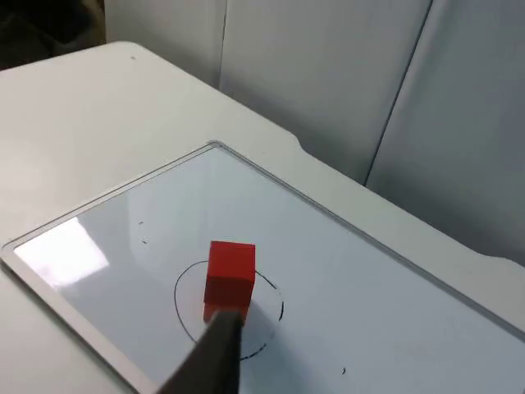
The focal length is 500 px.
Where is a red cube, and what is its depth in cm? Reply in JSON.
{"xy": [230, 267], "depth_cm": 51.4}
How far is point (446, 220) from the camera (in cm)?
84.3
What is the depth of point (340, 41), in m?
0.83
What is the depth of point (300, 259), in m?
0.68
